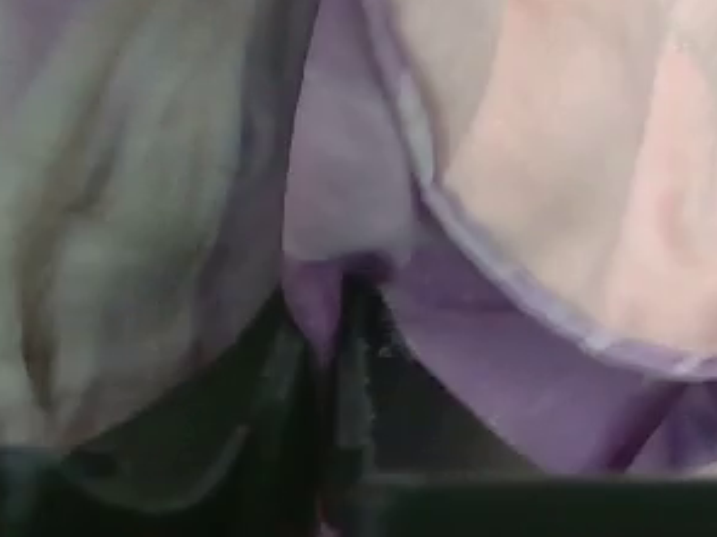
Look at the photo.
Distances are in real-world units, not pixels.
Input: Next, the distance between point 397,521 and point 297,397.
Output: 0.065 m
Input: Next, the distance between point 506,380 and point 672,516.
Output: 0.109 m
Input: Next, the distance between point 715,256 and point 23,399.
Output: 0.103 m
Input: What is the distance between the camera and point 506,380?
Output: 0.142 m
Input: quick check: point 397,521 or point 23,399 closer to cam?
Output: point 397,521
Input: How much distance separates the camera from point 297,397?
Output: 0.098 m
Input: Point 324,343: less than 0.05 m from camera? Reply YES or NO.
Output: NO
